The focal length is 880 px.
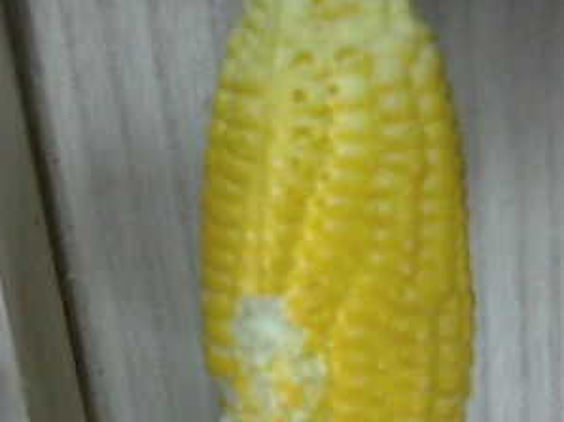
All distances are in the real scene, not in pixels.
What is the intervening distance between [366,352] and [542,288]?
0.097 m

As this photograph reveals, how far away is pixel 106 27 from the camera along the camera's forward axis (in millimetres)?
194

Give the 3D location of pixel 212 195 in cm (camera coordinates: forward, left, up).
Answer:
(14.6, 1.2, 0.3)

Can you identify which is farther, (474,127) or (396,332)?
(474,127)

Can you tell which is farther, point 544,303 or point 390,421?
point 544,303

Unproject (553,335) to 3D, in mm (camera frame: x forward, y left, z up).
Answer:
(221, -68, -31)

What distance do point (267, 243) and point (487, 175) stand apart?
90 millimetres

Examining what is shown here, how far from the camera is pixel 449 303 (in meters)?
0.138

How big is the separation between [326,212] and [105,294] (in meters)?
0.092

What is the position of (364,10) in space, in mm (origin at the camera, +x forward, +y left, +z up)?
(132, -12, 30)

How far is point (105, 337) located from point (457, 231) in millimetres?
104

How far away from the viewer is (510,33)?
20.1 cm

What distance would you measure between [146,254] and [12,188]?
0.132 feet

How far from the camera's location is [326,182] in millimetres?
133

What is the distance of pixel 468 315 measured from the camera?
14.3 cm

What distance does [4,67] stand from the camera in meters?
0.183

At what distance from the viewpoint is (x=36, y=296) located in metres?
0.185

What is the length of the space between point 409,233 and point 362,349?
19mm

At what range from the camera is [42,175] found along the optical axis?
20.0 cm

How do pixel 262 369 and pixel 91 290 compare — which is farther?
pixel 91 290

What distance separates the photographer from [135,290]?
8.24 inches
